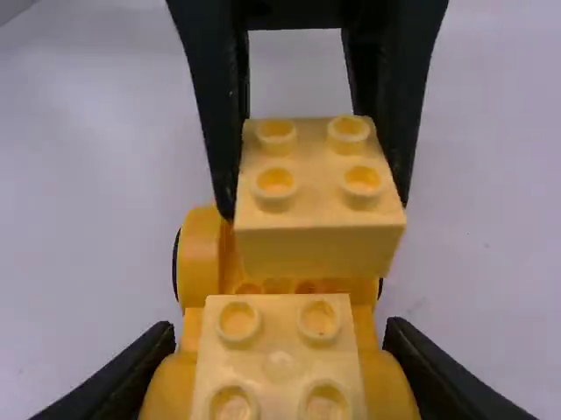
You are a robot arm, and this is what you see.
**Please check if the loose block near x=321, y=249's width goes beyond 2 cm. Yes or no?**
Yes.

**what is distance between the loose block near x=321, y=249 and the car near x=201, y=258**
Around 0.036 m.

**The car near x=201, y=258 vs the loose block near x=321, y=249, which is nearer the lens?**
The loose block.

